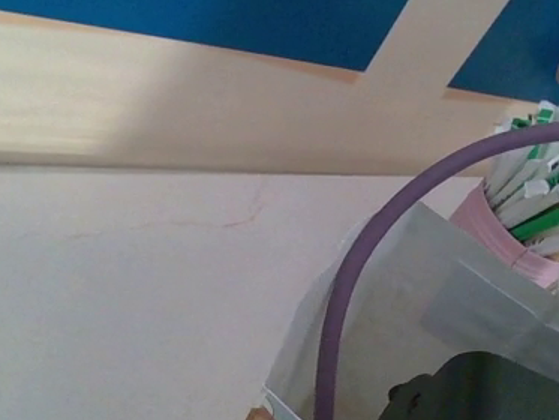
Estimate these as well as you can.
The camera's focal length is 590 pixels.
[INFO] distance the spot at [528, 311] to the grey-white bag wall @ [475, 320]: 0.019 m
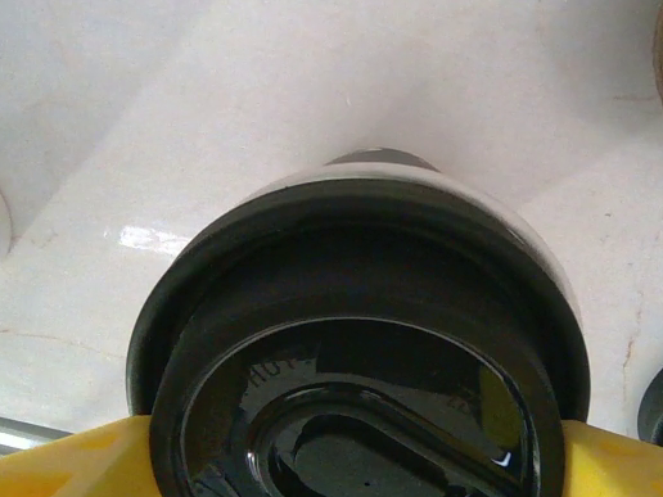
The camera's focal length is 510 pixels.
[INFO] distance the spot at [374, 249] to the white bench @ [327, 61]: 0.131 m
